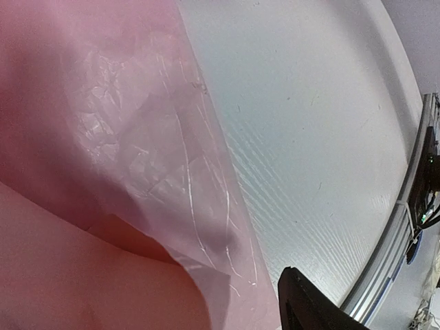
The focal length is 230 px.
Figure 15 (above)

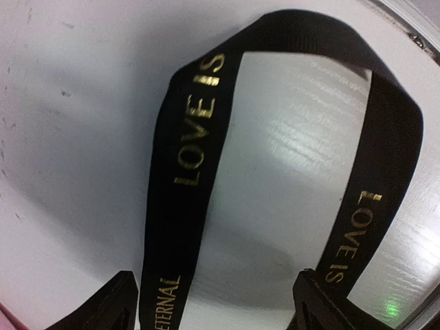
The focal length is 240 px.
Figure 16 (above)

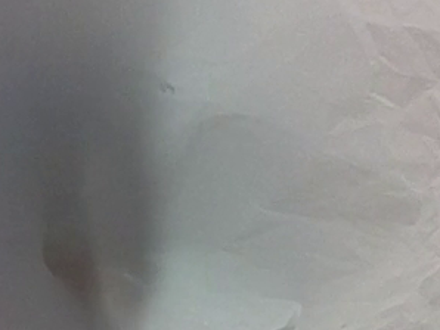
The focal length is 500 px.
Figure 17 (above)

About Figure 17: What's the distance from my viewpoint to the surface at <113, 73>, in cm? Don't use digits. Eight centimetres
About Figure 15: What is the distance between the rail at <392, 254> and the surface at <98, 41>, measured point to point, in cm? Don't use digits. Thirty-eight centimetres
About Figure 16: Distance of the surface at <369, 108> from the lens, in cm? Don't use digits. Seven centimetres
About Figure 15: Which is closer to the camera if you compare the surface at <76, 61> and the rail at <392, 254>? The surface at <76, 61>
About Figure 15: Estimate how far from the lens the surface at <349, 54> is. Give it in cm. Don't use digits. Twenty centimetres
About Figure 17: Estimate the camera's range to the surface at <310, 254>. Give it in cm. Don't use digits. Thirteen centimetres
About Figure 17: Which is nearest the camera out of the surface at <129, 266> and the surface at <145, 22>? The surface at <145, 22>
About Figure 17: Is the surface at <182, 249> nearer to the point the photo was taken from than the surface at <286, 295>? Yes
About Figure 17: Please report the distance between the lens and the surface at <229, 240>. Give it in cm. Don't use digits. Eleven centimetres
